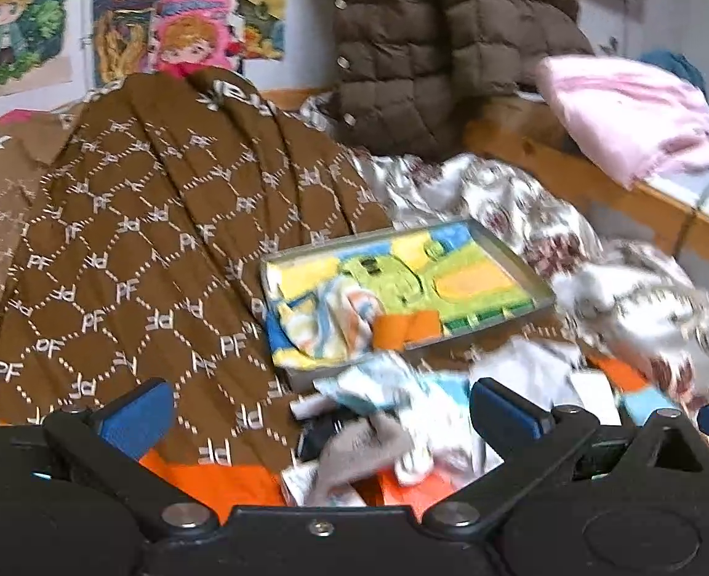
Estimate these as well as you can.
Pick the nearer of the brown patterned blanket at (120, 247) and point (324, 4). brown patterned blanket at (120, 247)
What's the camera depth reading for the white flowered sheet at (655, 303) (centimeters)? 49.9
What distance is the striped cloth at (341, 315) from the camera at (centimeters)? 53.8
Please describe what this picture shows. The picture shows a robot gripper facing a cluttered bed, on which a colourful tray holding cloths rests among patterned bedding and a pile of assorted items, with posters on the wall behind.
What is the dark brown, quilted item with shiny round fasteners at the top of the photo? It appears to be a padded jacket.
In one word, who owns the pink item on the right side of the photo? Indeterminable
Say the depth of the shallow tray at (462, 277). Give it in centimeters. 67.7
